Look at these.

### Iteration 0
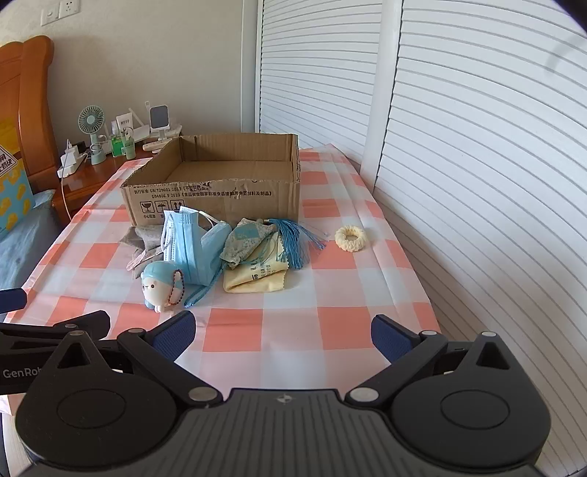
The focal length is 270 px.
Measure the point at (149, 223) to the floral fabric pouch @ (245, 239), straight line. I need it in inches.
around 6.5 inches

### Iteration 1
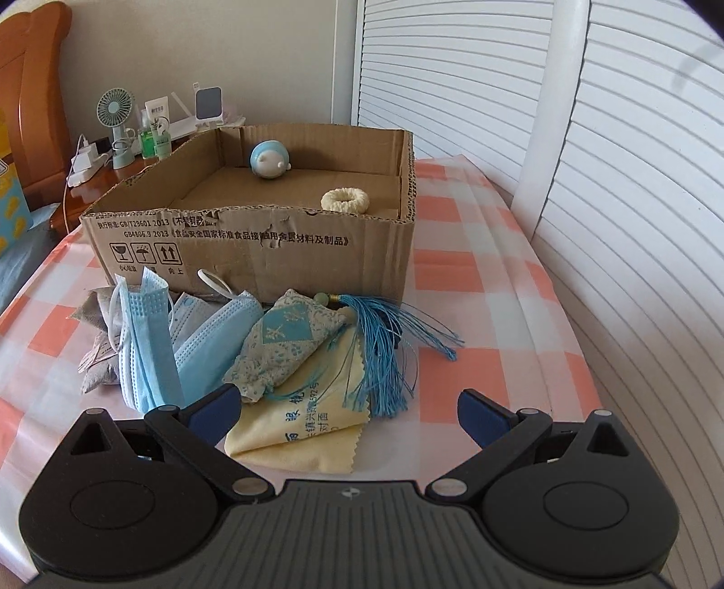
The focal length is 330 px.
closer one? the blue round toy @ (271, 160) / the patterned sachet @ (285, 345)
the patterned sachet
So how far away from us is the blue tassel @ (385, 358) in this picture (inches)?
around 7.5 inches

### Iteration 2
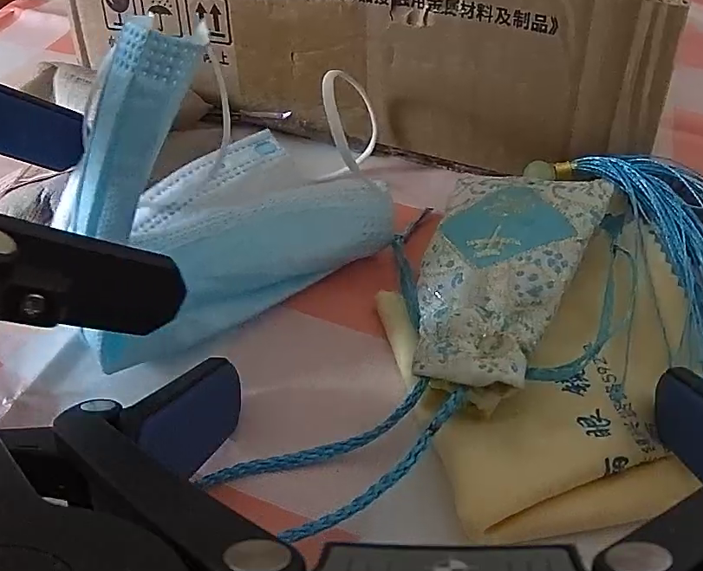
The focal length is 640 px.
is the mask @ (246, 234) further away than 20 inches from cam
no
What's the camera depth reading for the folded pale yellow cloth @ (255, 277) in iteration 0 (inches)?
around 12.1 inches

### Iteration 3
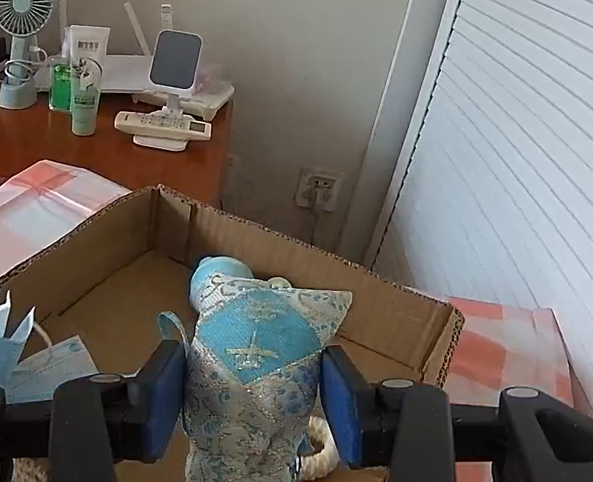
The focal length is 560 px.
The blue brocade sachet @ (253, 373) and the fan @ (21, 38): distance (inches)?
around 31.5 inches
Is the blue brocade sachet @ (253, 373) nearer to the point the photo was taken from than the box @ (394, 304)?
yes
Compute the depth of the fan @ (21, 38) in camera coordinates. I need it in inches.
around 29.1 inches

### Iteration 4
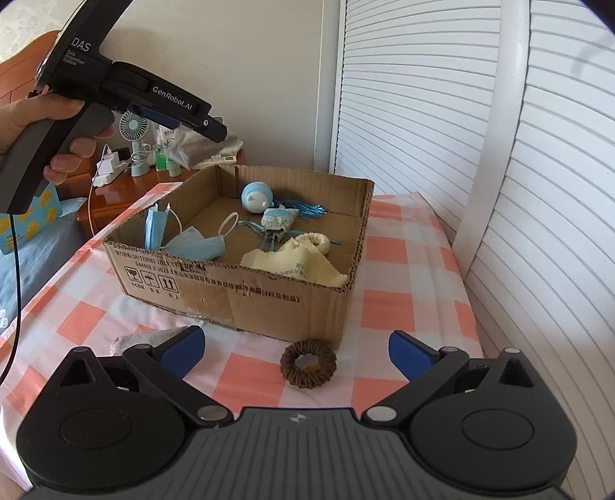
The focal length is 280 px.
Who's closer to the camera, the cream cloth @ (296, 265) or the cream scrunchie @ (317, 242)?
the cream cloth
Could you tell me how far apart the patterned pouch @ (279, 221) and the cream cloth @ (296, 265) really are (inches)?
around 3.6 inches
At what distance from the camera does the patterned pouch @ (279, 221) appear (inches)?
around 14.1 inches

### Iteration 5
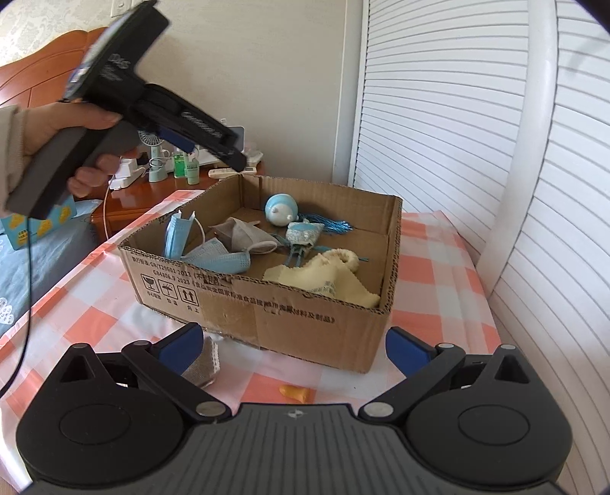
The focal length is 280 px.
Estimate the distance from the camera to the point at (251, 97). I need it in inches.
around 33.7 inches
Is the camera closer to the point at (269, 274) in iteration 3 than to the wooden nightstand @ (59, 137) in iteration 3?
yes
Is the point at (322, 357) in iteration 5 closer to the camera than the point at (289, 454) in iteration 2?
no
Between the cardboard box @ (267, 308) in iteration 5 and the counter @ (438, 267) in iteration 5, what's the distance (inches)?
around 10.3 inches
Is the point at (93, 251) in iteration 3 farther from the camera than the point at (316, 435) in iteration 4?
yes
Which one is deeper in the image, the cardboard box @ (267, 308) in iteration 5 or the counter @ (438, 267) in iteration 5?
the counter
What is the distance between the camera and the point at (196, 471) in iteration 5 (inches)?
around 1.4 inches
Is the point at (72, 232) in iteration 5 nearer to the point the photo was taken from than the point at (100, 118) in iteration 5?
no
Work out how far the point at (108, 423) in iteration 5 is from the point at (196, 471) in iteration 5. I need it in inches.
around 0.9 inches
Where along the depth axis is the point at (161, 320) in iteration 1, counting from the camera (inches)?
around 5.4 inches
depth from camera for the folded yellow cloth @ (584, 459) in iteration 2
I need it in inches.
around 5.3 inches
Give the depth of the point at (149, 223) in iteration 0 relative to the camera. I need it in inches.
around 14.8 inches
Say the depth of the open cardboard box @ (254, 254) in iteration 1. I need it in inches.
around 8.2 inches
